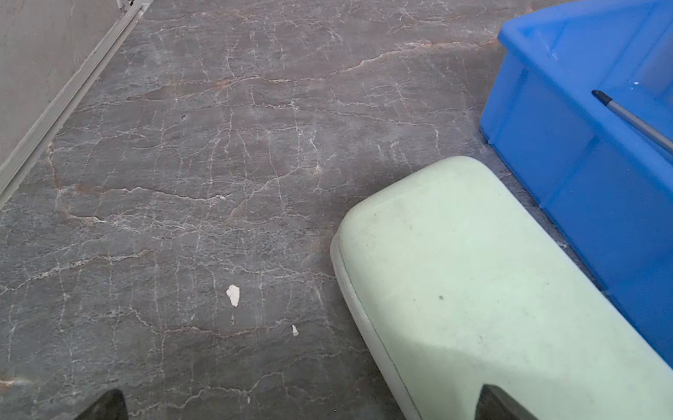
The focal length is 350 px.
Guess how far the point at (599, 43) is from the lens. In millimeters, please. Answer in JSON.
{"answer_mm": 221}
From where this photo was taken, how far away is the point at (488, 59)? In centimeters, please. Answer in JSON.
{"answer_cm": 28.4}
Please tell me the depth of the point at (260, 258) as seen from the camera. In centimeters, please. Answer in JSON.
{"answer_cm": 17.9}
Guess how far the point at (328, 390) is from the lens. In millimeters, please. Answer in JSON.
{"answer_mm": 145}
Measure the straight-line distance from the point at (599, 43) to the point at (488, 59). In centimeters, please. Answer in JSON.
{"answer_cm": 7.5}
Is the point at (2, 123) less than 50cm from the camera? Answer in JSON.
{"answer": true}
